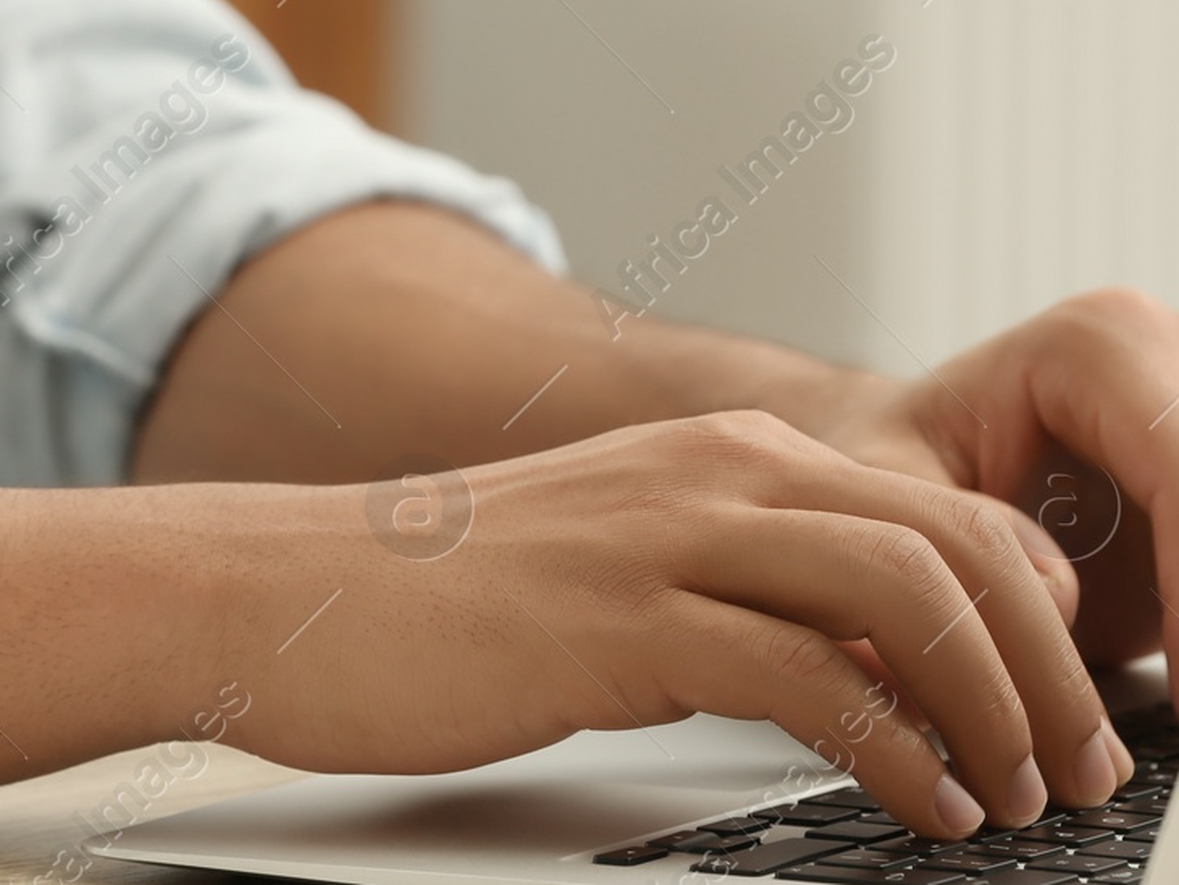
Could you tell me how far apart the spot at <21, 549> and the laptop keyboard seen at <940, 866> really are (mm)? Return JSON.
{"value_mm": 239}

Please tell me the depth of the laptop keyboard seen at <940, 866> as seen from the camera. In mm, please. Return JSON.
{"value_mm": 774}

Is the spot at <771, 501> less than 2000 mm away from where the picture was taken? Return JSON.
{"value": true}

